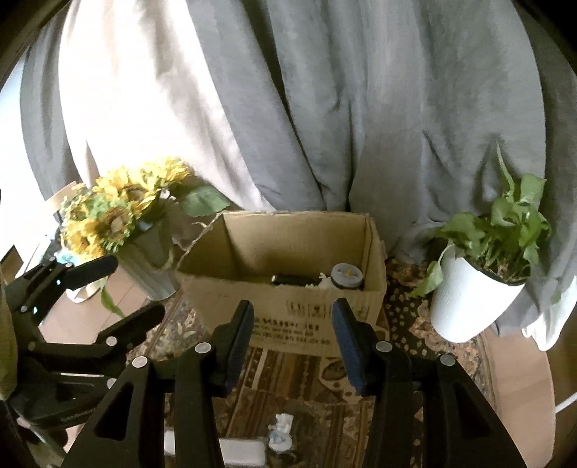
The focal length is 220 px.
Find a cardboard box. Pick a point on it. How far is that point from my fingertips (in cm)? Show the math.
Where the fingertips would meet: at (294, 308), depth ≈ 12.9 cm
Cardboard box: at (231, 264), depth ≈ 37.5 cm
Ahead = object depth - fingertip depth = 37.5 - 12.9 = 24.6 cm
Right of the fingertips ≈ -10.7 cm
Down from the fingertips ≈ -0.8 cm
Straight-line distance = sqrt(ahead^2 + right^2 + down^2) = sqrt(24.6^2 + (-10.7)^2 + (-0.8)^2) = 26.8 cm
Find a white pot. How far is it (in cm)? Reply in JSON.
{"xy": [469, 299], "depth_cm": 20.3}
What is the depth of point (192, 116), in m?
0.309
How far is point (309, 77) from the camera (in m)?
0.225
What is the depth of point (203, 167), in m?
0.357
